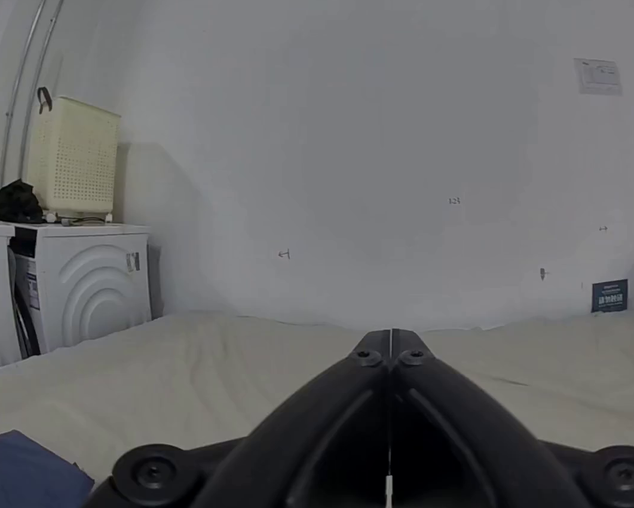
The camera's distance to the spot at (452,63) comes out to one hundred eight centimetres.
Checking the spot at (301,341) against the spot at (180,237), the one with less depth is the spot at (301,341).
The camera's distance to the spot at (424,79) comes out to one hundred twelve centimetres.
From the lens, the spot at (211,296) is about one hundred forty-four centimetres away.
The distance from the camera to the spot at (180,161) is one hundred forty-four centimetres.
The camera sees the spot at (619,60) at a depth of eighty-five centimetres.
